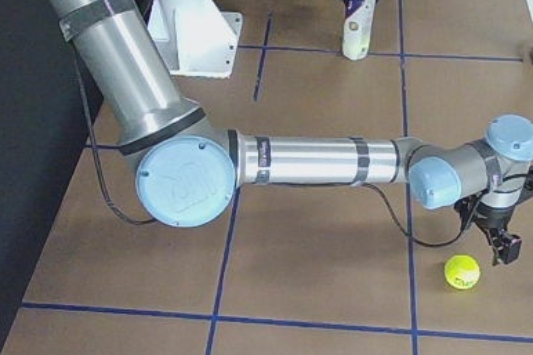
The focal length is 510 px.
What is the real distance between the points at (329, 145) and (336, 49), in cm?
72.5
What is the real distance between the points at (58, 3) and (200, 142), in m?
0.22
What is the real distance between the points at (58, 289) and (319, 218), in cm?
56.8
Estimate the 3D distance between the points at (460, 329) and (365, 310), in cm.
19.0
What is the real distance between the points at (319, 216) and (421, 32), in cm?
70.4
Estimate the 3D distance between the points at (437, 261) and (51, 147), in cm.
98.1
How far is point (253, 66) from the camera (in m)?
1.44
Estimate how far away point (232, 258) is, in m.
1.10
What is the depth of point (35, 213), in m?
1.24
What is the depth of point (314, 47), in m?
1.49
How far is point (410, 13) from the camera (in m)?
1.57
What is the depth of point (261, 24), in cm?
154.8
